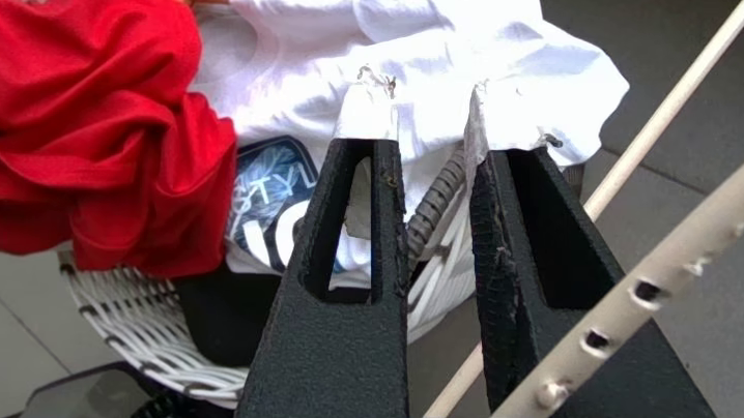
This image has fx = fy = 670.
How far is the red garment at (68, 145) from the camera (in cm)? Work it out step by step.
True size ≈ 17.0 cm
Endpoints: (20, 0), (110, 267)
Apparent size = √((110 - 20)² + (267 - 0)²) = 282 px
Distance = focal length × true size / apparent size = 670 × 17.0 / 282 = 40.4 cm
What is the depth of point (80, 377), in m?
0.617
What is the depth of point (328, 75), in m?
0.381
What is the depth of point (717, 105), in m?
0.610
